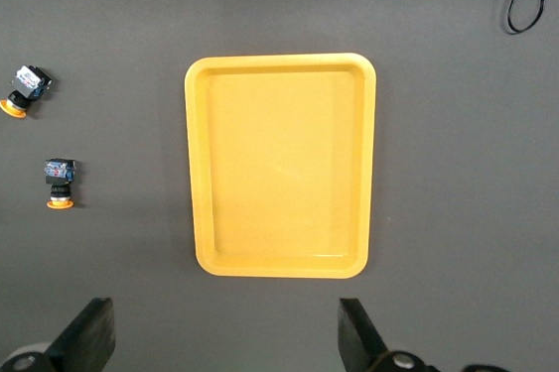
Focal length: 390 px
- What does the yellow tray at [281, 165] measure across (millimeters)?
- 267 millimeters.
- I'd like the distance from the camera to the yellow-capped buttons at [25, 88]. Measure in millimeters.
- 579 millimeters.
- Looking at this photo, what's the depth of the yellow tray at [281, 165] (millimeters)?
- 587 millimeters.
